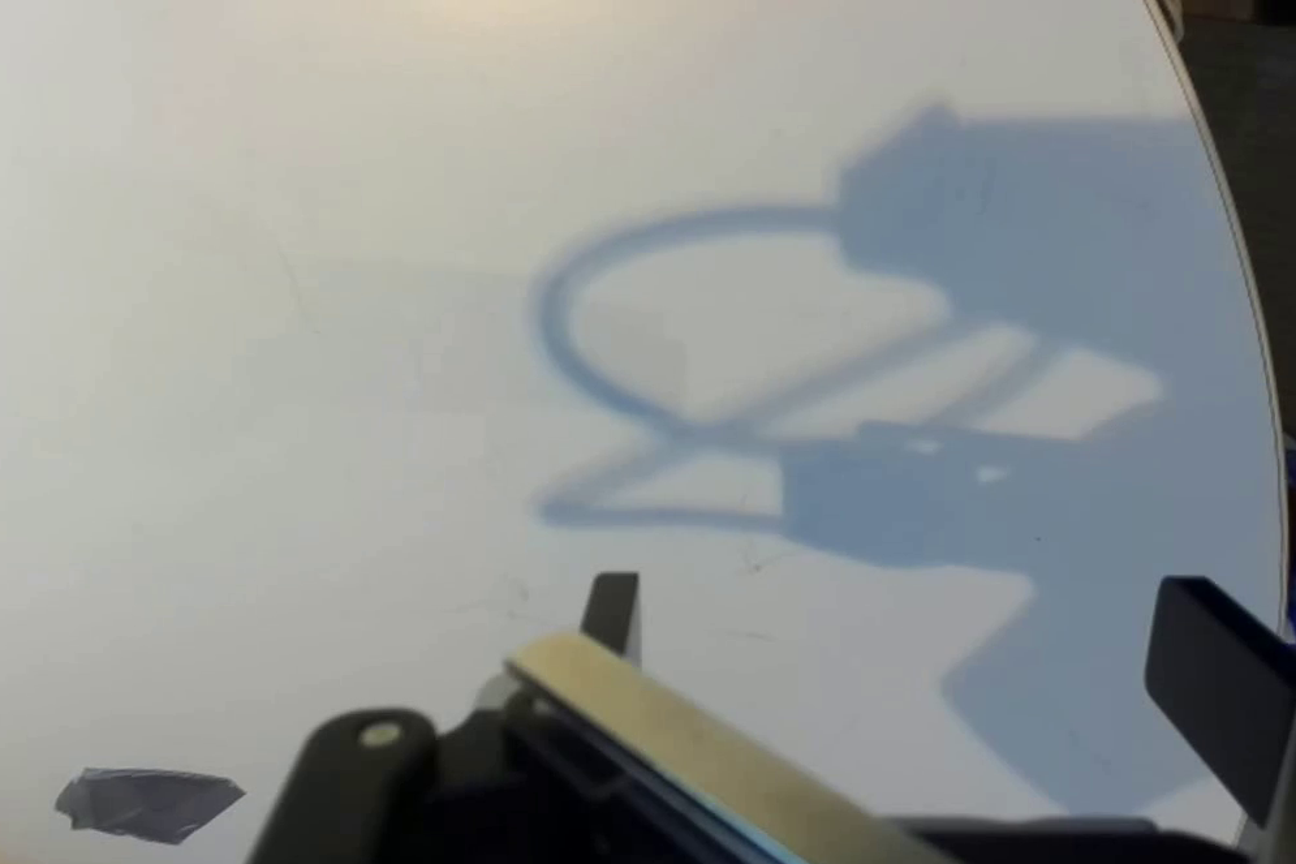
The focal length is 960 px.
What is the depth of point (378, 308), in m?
0.272
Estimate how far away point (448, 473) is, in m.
0.294
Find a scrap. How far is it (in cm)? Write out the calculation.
Position in the image: (149, 803)
Edges: (58, 795), (220, 813)
Size in the image = sqrt((220 - 58)^2 + (813 - 795)^2) = 163 px
Physical size ≈ 6.4 cm
Distance from the camera = focal length * physical size / size in the image = 960 * 6.4 / 163 = 37.7 cm
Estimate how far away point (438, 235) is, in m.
0.261
